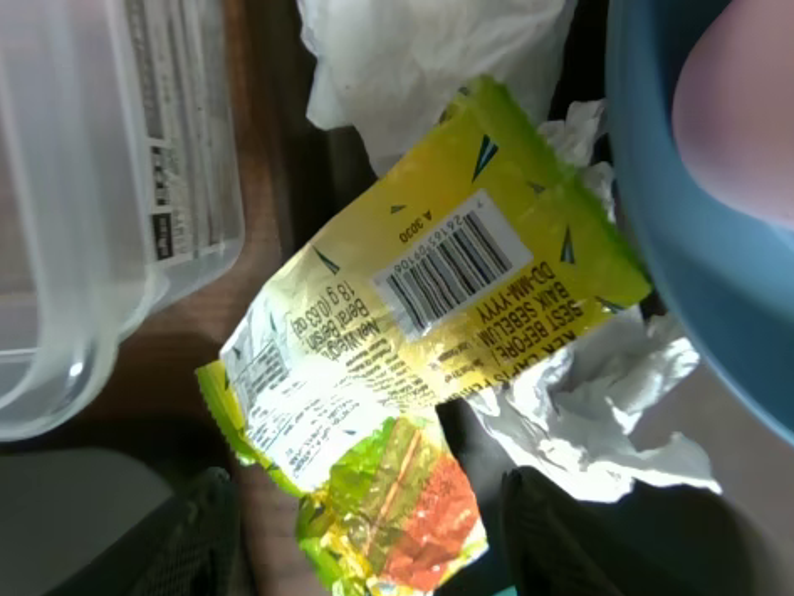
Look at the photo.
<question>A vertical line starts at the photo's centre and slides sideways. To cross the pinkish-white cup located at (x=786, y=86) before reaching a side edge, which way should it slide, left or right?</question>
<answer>Right.</answer>
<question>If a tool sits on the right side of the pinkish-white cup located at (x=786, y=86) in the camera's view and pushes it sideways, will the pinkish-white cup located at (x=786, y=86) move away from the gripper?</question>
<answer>No.</answer>
